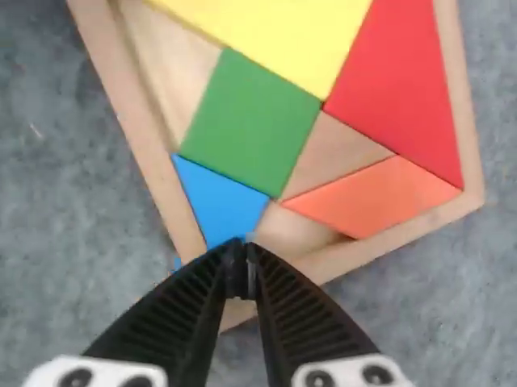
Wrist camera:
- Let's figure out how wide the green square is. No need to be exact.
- 4 cm
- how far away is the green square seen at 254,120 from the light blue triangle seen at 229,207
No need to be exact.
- 3 cm
